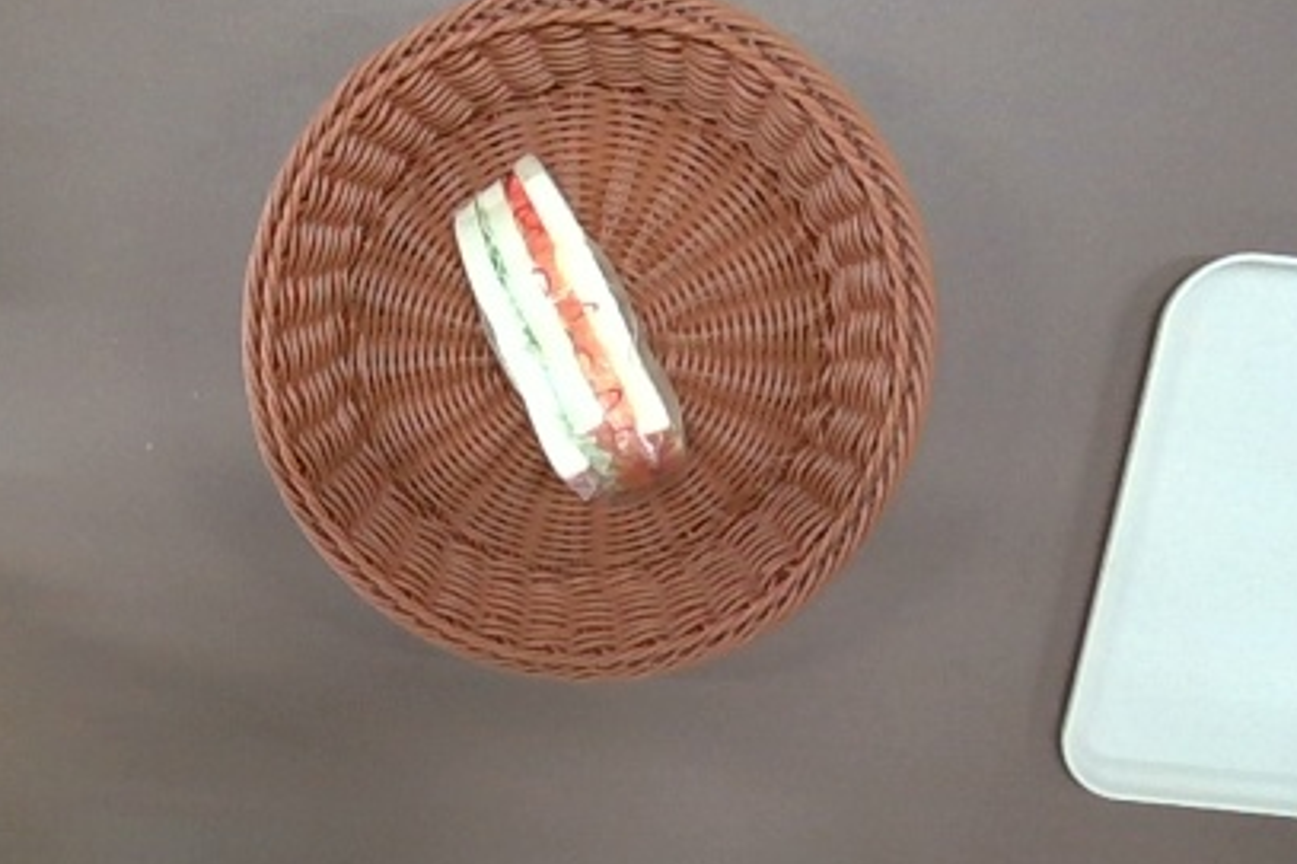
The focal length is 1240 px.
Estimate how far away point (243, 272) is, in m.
0.579
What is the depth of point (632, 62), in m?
0.510
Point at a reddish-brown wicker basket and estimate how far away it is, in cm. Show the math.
Position in the image: (728, 176)
Endpoints: (246, 328), (932, 328)
Size in the image = 932 - 246 = 686 px
Physical size ≈ 28.9 cm
Distance from the camera = focal length · physical size / size in the image = 1240 · 28.9 / 686 = 52.2 cm
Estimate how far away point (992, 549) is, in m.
0.594
